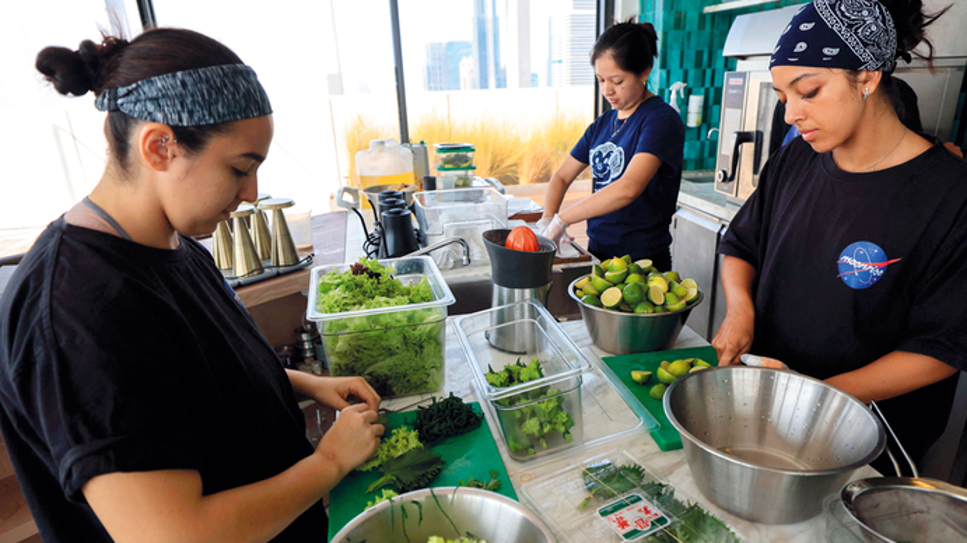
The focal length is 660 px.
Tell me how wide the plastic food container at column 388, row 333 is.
Width-wise, the plastic food container at column 388, row 333 comes in at 250 mm.
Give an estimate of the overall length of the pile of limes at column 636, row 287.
Physically, the pile of limes at column 636, row 287 is about 256 mm in length.
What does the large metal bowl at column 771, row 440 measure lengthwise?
From one end to the other, the large metal bowl at column 771, row 440 is roughly 321 mm.
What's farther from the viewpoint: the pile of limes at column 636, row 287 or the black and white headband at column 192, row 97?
Between the pile of limes at column 636, row 287 and the black and white headband at column 192, row 97, the object deeper in the scene is the pile of limes.
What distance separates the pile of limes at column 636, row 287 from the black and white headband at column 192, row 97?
The vector from the pile of limes at column 636, row 287 to the black and white headband at column 192, row 97 has a length of 829 mm.
